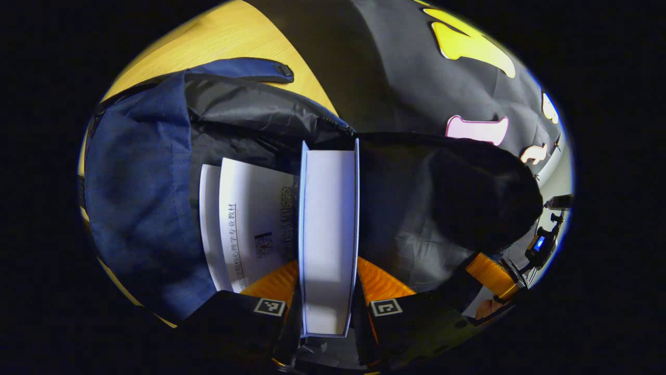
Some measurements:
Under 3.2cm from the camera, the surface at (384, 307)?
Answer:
no
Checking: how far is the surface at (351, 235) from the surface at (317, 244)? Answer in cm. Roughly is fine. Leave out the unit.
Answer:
2
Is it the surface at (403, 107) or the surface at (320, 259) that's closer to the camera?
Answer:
surface at (320, 259)
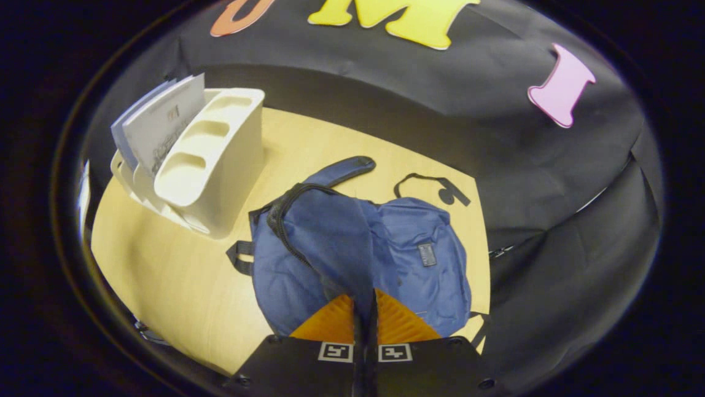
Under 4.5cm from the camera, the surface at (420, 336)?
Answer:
no
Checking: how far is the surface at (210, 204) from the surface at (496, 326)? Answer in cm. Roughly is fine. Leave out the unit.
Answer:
101
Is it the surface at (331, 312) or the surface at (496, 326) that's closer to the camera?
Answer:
surface at (331, 312)
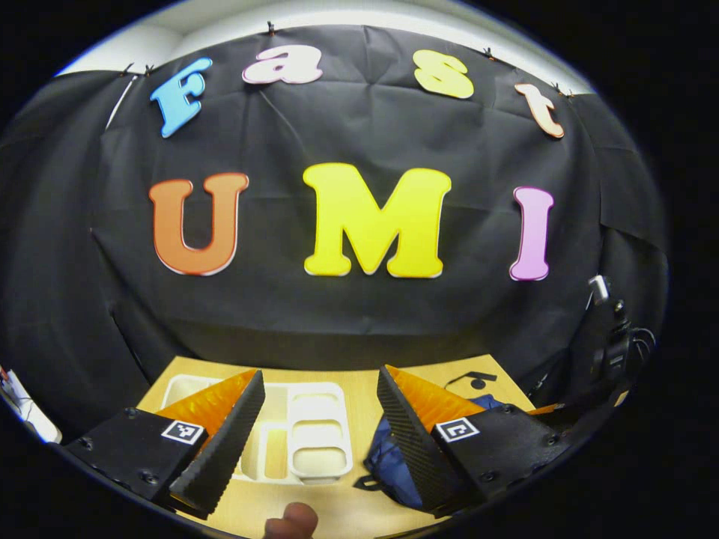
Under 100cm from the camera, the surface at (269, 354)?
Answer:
yes
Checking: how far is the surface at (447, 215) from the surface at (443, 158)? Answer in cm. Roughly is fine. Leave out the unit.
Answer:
14
